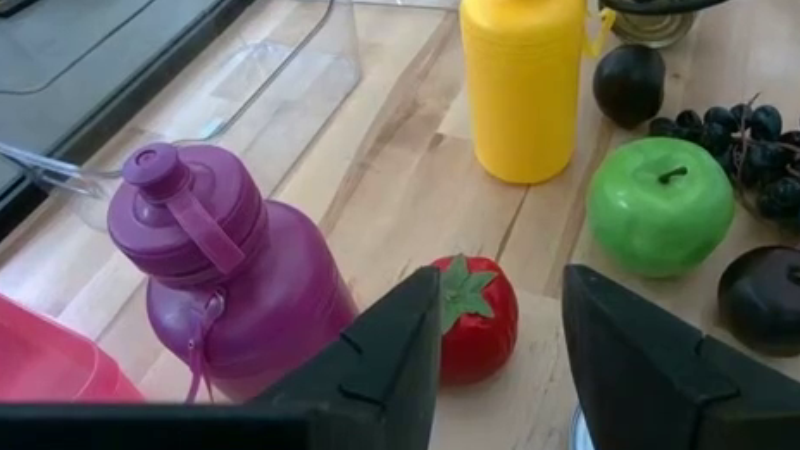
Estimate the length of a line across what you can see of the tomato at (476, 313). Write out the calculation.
Actual size ~ 6.3 cm
Opposite edges: (472, 256), (481, 380)
Apparent size = sqrt((481 - 472)**2 + (380 - 256)**2) = 124 px
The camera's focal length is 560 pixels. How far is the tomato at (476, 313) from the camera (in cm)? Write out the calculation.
Depth = focal length * actual size / apparent size = 560 * 6.3 / 124 = 28.5 cm
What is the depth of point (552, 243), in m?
0.37
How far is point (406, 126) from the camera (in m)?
0.45
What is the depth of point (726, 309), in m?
0.30
